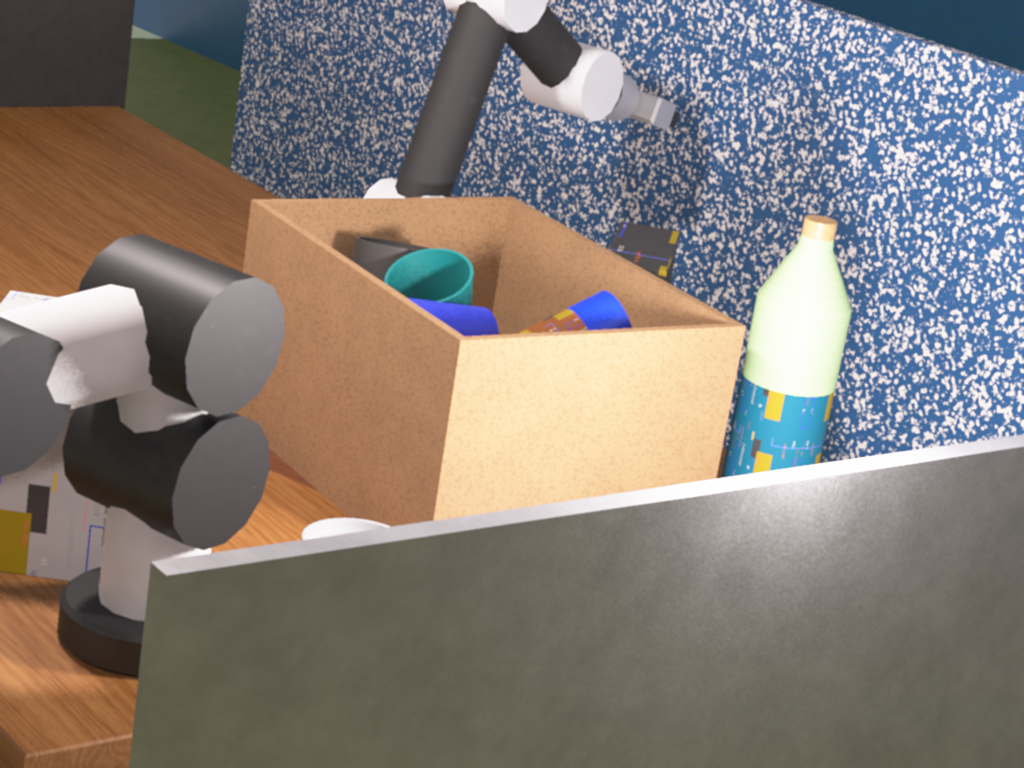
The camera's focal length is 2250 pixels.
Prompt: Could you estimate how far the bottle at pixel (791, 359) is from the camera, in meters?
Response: 2.06 meters

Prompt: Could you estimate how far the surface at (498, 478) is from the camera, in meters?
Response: 1.93 meters

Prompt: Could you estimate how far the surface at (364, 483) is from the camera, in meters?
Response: 2.01 meters

